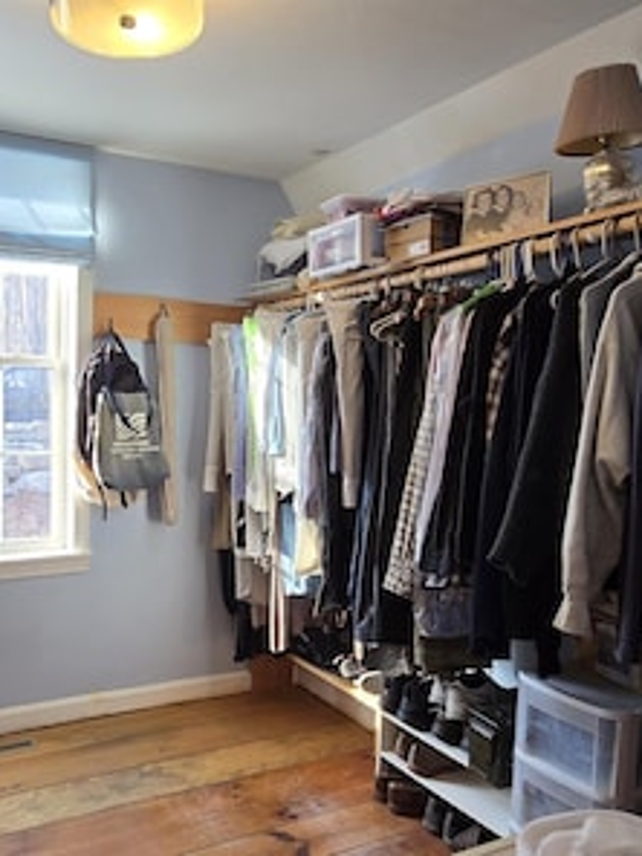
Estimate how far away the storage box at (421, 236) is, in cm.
224.4
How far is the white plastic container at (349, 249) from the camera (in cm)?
247.9
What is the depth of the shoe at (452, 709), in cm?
211.1
